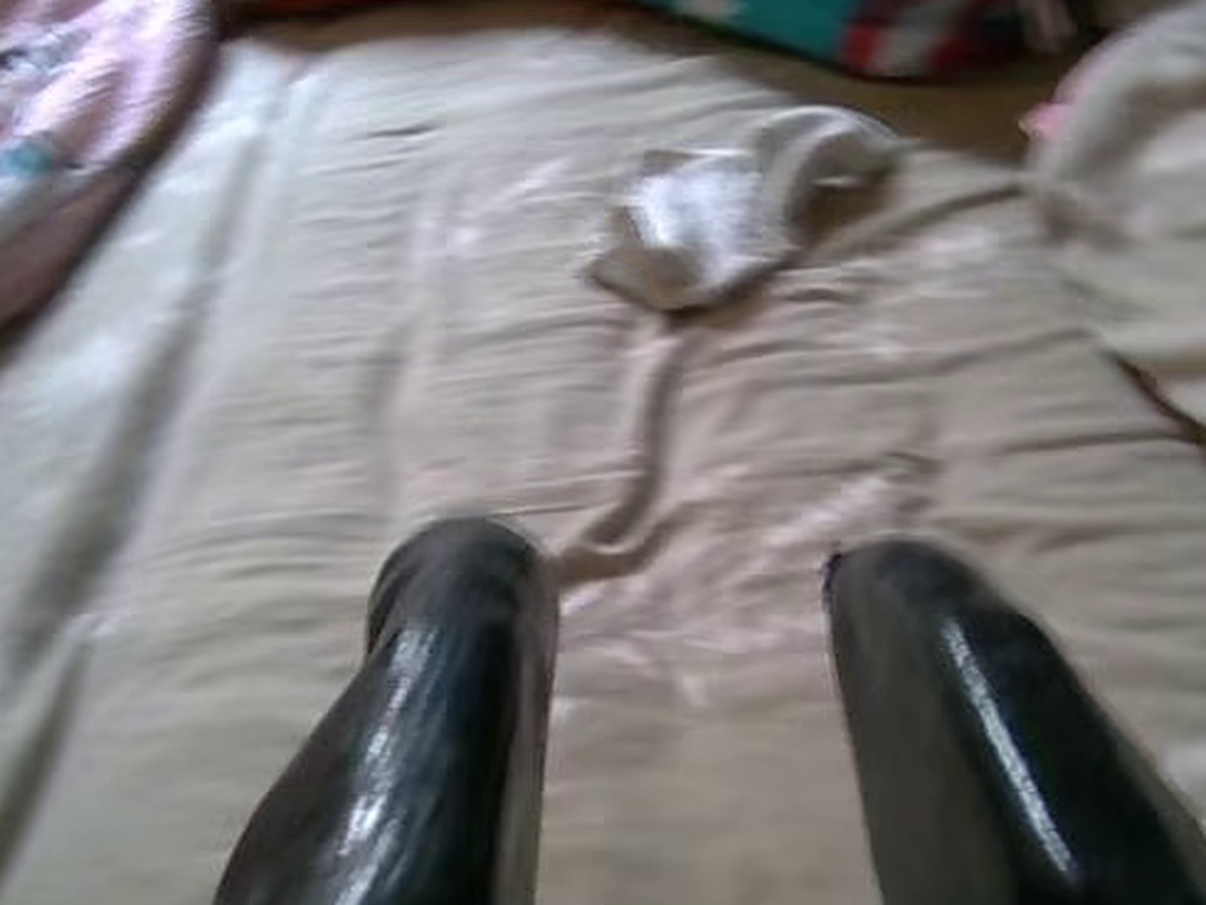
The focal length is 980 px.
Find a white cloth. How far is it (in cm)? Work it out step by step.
Location: (733, 205)
Edges: (619, 295), (831, 106)
Apparent span = √((831 - 619)² + (295 - 106)²) = 284 px
Physical span ≈ 15.7 cm
Depth = focal length · physical span / apparent span = 980 · 15.7 / 284 = 54.2 cm
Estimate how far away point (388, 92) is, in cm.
70.2
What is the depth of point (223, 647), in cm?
39.5
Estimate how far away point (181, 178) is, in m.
0.665
